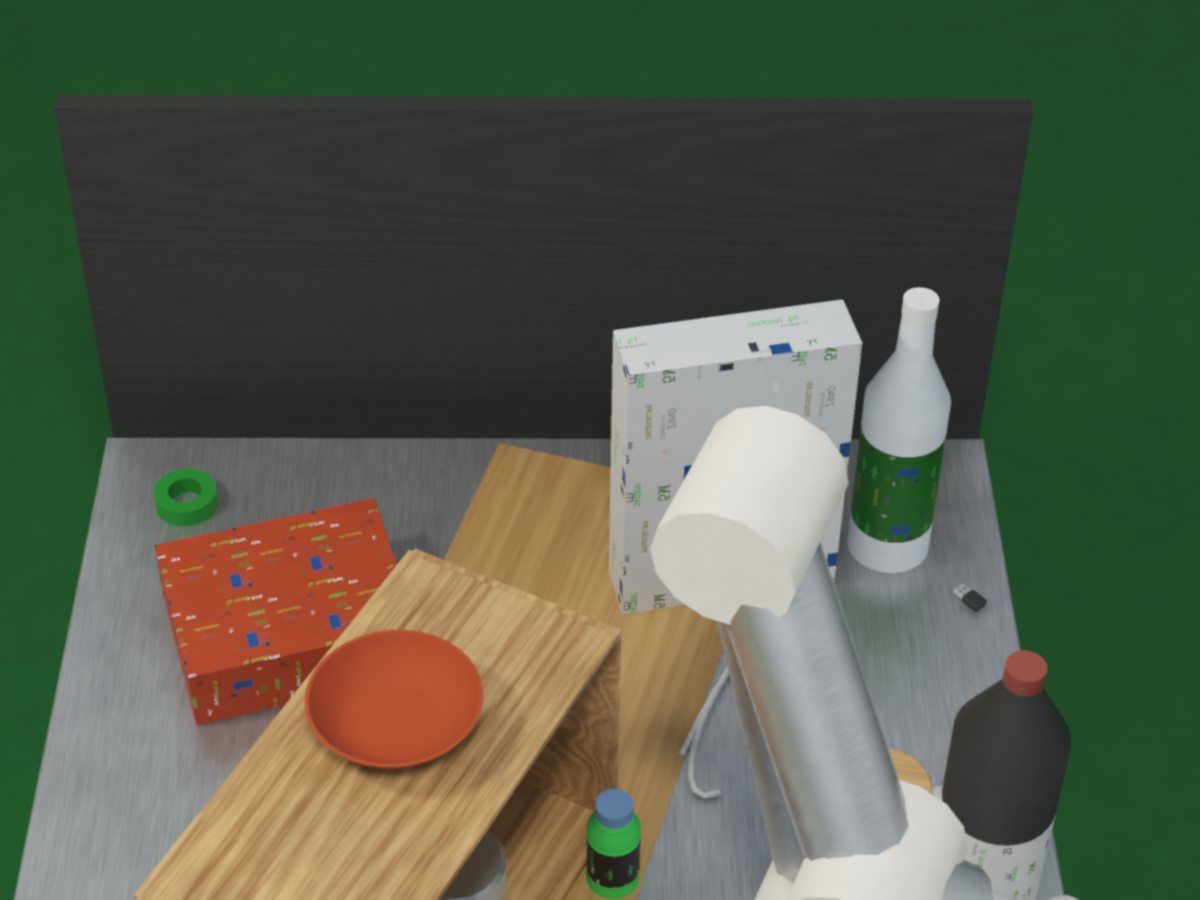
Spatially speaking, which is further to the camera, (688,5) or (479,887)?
(688,5)

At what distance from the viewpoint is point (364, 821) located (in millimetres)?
1712

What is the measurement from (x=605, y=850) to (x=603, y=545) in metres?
0.403

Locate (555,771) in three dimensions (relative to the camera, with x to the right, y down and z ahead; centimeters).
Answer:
(-3.7, 26.9, 199.8)

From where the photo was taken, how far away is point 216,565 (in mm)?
2126

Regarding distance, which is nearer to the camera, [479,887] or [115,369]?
[479,887]

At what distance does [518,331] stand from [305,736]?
666 mm

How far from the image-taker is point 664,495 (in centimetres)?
208.0

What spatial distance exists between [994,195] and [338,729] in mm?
847

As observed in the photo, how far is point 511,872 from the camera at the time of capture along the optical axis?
77.27 inches

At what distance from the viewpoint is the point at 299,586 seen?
210.8 cm

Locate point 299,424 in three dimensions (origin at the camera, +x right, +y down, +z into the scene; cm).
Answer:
(-30.4, -2.6, 241.4)

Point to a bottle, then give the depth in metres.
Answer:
[613, 846], 1.905 metres

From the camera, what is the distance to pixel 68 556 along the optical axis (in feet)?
10.532

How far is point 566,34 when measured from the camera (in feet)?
13.471

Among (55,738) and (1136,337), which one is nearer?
(55,738)

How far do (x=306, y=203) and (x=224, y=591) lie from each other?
1.234 feet

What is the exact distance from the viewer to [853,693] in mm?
1527
